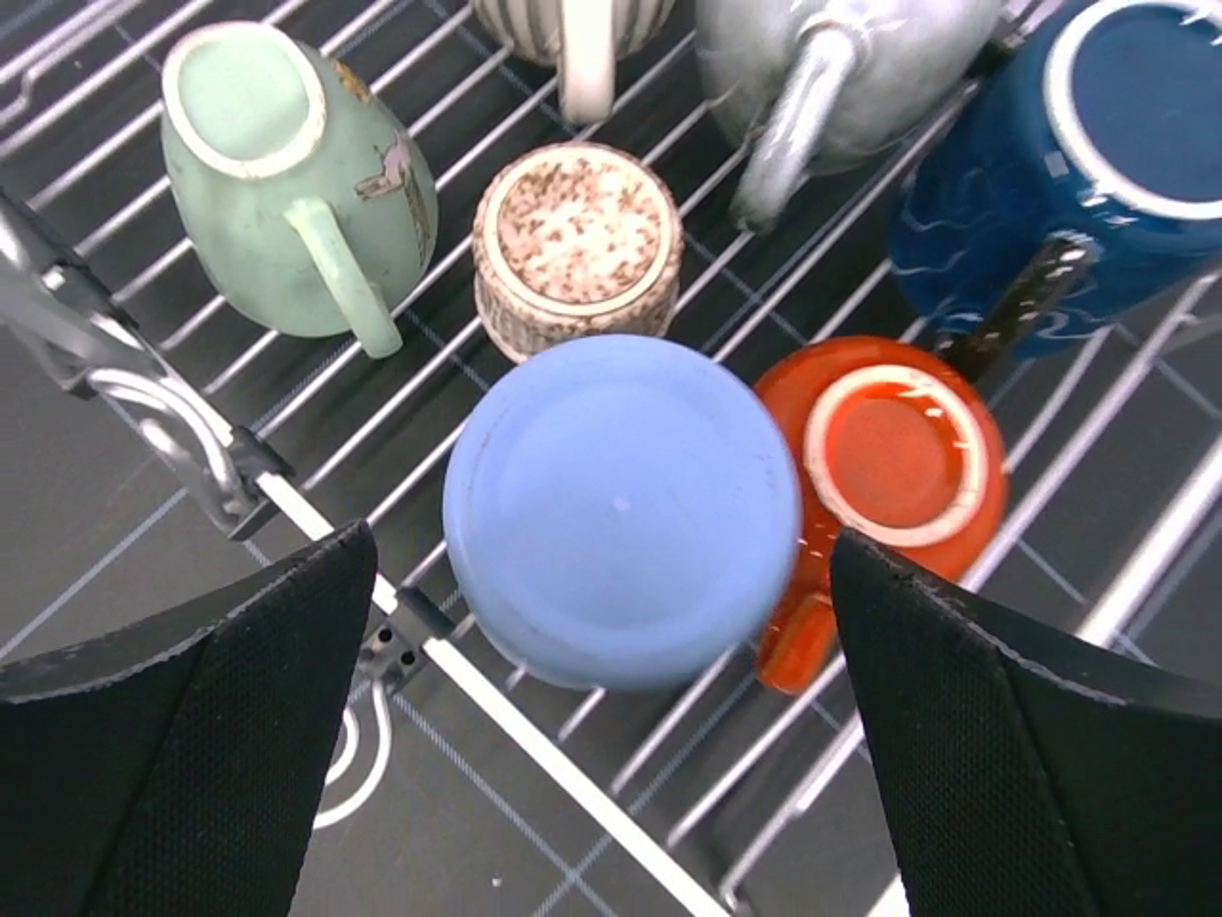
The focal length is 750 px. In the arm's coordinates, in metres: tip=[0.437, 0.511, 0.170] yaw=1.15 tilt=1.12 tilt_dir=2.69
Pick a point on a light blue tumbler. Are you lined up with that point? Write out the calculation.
Light blue tumbler: at (621, 505)
Going straight down, the gripper lands at: (599, 547)
Error right in the image ≈ 0.004 m
Error up in the image ≈ 0.007 m
Image right, in the arm's axes = (cos(yaw), sin(yaw)) = (cos(1.15), sin(1.15)) = (0.408, 0.913)
Image up, in the arm's axes = (-sin(yaw), cos(yaw)) = (-0.913, 0.408)
Move = error right × image right + error up × image up = 0.004 × (0.408, 0.913) + 0.007 × (-0.913, 0.408) = (-0.005, 0.007) m
New position = tip + move = (0.437, 0.511) + (-0.005, 0.007) = (0.432, 0.518) m
Distance to move = √((-0.005)² + 0.007²) = 0.009 m
Lined up (within 0.02 m)? 0.009 < 0.02, so yes
